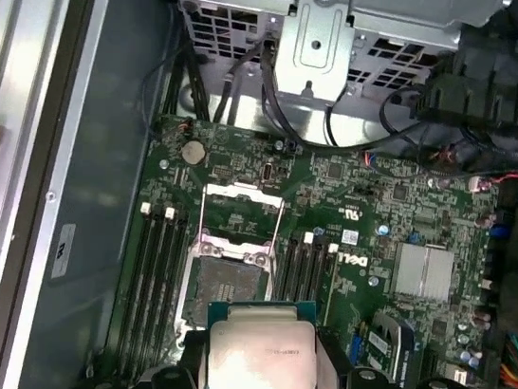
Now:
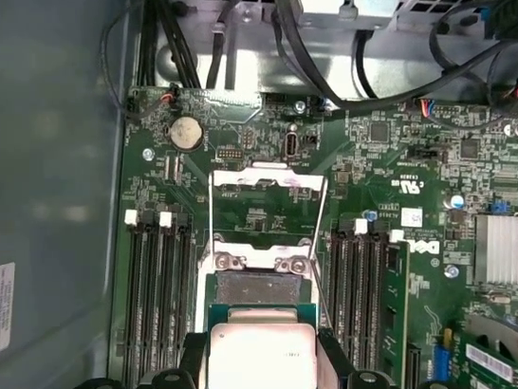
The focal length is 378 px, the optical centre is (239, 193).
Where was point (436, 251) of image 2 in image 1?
[364, 265]
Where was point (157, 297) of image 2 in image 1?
[155, 268]
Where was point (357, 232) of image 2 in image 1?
[305, 242]
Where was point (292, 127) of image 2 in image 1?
[270, 159]
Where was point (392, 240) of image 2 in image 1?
[329, 251]
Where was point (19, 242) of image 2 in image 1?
[79, 212]
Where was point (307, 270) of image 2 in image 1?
[266, 265]
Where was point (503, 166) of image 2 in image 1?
[423, 209]
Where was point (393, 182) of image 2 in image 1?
[339, 209]
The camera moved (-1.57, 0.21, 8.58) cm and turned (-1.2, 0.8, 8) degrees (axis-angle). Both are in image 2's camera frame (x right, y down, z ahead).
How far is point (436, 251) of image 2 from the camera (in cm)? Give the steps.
Match in image 1: (364, 265)
Lens distortion: small
Corrected for the turn = (364, 265) rotated by (1.2, -0.8, -8) degrees = (366, 239)
Parallax in x = 366 - 436 = -70 px
Pixels from centre = 366 - 239 = 127 px
Depth = (focal length * move right - pixels from centre * move ahead) / parallax = (378 * (-1.57) - 127 * 8.58) / (-70) = (-593.46 - 1089.66) / (-70) = -1683.12 / (-70) = 24.0 cm
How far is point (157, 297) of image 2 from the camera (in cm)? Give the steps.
Match in image 1: (155, 268)
Lens distortion: small
Corrected for the turn = (155, 268) rotated by (1.2, -0.8, -8) degrees = (161, 271)
Parallax in y = 271 - 297 = -26 px
Pixels from centre = 271 - 193 = 78 px
Depth = (focal length * move down - pixels from centre * move ahead) / parallax = (378 * 0.21 - 78 * 8.58) / (-26) = (79.38 - 669.24) / (-26) = -589.86 / (-26) = 22.7 cm
